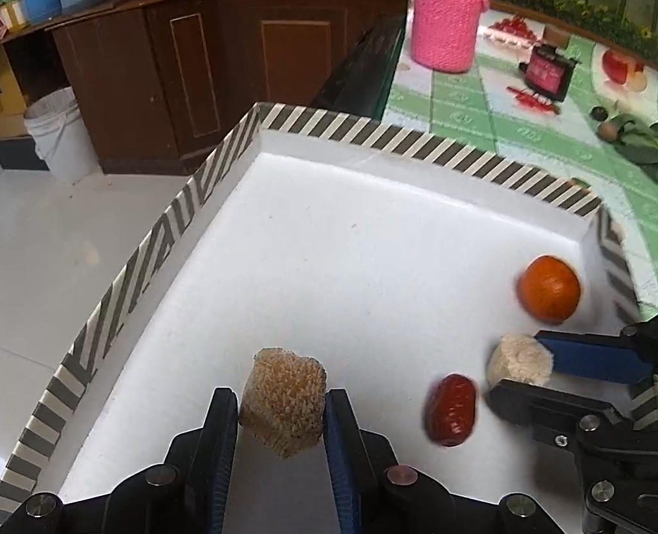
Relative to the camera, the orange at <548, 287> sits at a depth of 7 in.
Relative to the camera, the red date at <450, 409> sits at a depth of 5 in.
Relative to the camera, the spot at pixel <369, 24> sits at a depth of 42 in.
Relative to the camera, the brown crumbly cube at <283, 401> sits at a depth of 4 in.
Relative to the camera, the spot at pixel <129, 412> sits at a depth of 5 in.
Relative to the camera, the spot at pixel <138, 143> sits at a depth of 54 in.
